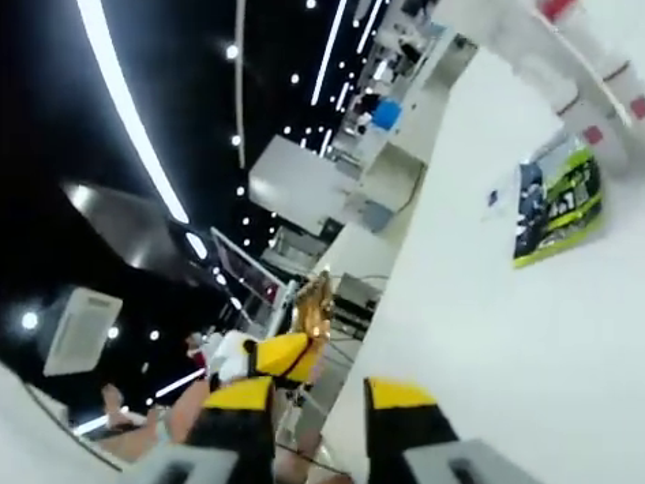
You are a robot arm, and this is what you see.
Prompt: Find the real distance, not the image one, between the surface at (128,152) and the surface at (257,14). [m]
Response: 2.162 m

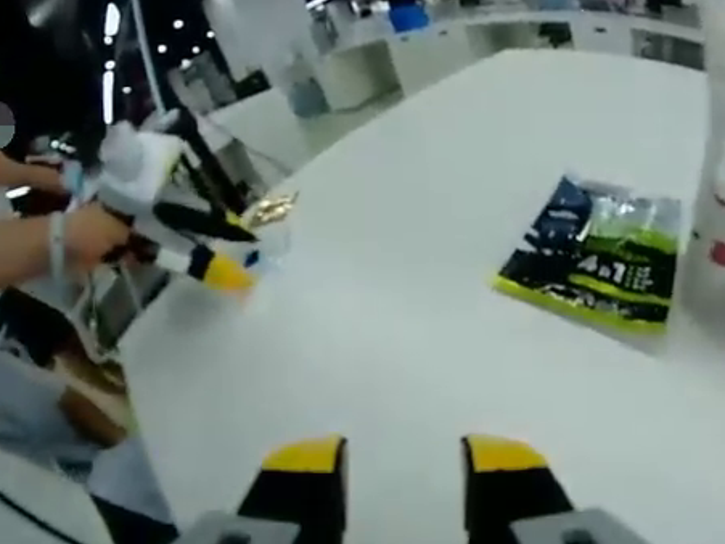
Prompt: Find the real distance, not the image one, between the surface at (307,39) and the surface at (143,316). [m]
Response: 4.142 m

